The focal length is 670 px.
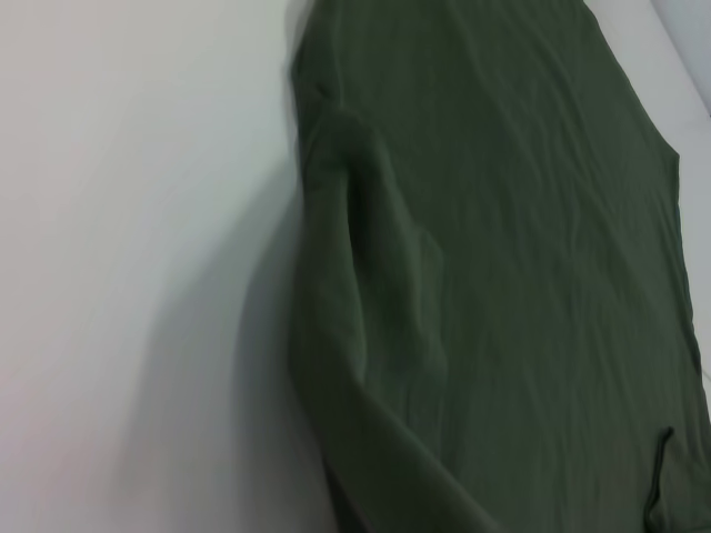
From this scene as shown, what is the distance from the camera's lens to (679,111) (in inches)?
35.76

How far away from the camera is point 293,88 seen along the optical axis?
273mm

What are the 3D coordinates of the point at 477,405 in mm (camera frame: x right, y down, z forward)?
(59, 62, 311)

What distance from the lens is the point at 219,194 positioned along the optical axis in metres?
0.23

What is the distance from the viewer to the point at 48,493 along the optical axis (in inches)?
6.20

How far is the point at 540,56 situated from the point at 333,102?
29.6cm

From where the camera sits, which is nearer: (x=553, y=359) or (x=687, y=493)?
(x=553, y=359)

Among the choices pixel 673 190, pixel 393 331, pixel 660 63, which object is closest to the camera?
pixel 393 331

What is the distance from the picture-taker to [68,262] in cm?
17.7

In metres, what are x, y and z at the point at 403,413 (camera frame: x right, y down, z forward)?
(0.022, 0.056, 0.264)

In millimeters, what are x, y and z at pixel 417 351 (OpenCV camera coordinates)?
(28, 33, 272)

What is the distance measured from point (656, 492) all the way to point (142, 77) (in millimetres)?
422

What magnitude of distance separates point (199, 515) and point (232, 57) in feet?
0.52

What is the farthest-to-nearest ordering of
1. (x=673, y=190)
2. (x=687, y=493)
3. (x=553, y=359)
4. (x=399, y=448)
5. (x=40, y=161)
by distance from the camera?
(x=673, y=190), (x=687, y=493), (x=553, y=359), (x=399, y=448), (x=40, y=161)

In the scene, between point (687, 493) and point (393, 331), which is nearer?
point (393, 331)

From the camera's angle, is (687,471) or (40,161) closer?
(40,161)

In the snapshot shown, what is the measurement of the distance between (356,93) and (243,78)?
0.207 ft

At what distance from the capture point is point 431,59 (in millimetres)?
370

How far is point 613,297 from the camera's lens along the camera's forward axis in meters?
0.50

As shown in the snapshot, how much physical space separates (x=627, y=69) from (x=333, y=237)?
0.60m

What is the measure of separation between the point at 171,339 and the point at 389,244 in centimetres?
10.0

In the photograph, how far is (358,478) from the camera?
0.22 meters

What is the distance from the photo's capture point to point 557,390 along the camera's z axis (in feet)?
1.25
